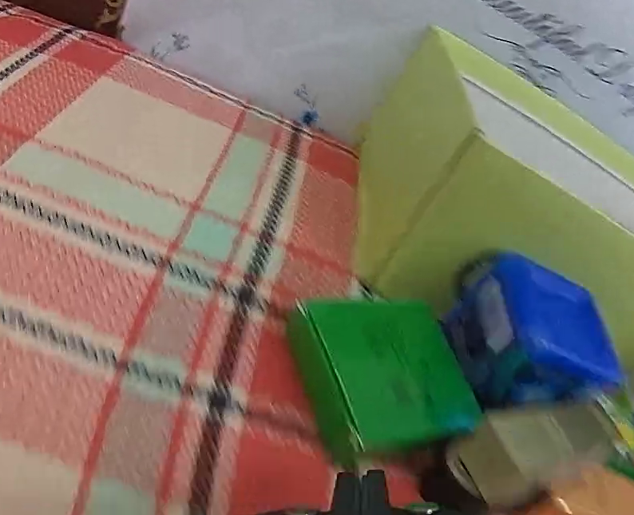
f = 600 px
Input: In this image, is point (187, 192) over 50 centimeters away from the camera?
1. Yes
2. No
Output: 2. No
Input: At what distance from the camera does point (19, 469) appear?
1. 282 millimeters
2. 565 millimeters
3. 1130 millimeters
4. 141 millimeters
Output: 4. 141 millimeters
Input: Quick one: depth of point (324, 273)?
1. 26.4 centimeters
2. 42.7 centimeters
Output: 1. 26.4 centimeters
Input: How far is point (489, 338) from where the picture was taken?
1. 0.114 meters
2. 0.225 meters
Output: 2. 0.225 meters
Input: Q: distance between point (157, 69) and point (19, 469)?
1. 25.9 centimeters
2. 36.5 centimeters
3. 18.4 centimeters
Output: 1. 25.9 centimeters
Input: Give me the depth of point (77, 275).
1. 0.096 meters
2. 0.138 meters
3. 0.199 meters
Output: 3. 0.199 meters
